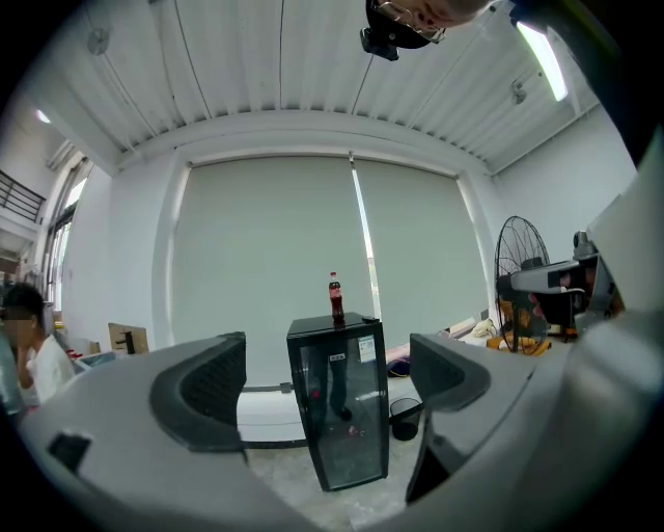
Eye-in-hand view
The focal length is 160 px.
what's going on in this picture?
a wide fisheye view past a grey gripper shows a red-labelled bottle on top of a small black glass-front fridge, with a black fan off to the right and a person at the left edge.
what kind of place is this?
it's an indoor workspace with white walls, a ribbed white ceiling and big pale blinds or panels at the back.
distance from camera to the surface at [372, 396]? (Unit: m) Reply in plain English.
I'd say 0.52 m.
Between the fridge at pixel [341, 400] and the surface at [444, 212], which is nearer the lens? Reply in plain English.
Going with the fridge at pixel [341, 400].
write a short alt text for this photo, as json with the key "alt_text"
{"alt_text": "fisheye view of a white-walled room with a bottle of dark drink standing on a small black fridge"}
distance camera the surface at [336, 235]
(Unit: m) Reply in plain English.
Estimated at 1.28 m.
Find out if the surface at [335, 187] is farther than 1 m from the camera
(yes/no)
Yes
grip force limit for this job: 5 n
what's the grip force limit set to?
5 n
